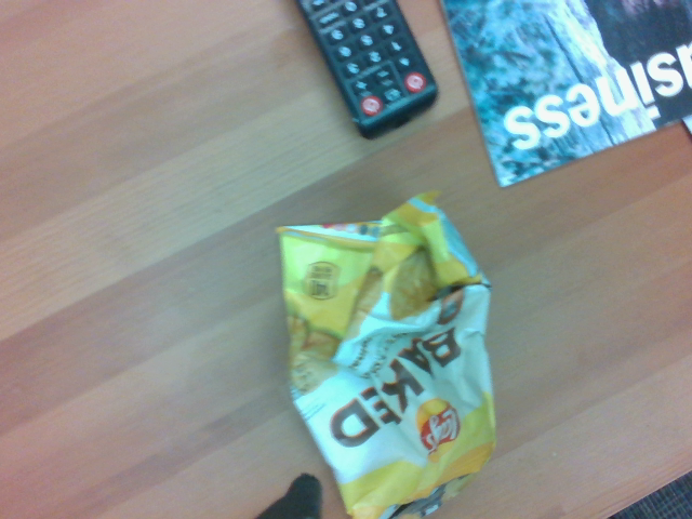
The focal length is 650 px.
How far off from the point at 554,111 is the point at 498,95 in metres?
0.031

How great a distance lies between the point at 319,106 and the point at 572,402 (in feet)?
0.674

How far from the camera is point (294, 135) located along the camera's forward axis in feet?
1.128

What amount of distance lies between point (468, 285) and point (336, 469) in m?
0.111

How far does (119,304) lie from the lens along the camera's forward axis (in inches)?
13.14

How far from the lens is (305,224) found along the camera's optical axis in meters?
0.342

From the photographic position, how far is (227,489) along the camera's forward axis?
0.333 metres

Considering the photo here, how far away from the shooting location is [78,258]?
1.094 ft

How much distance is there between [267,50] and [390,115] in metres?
0.076

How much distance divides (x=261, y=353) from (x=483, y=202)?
5.56 inches

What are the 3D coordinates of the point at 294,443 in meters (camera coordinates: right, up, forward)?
(-0.027, -0.098, 0.337)

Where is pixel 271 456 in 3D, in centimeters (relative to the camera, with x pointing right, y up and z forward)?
(-3.8, -10.4, 33.5)

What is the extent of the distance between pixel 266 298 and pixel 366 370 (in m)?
0.068

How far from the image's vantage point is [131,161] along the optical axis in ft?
1.108

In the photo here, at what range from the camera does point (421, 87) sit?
0.324 metres

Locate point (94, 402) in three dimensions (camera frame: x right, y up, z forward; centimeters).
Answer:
(-12.6, -7.5, 33.1)

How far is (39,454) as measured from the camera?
0.327 meters

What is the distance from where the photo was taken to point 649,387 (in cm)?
35.2
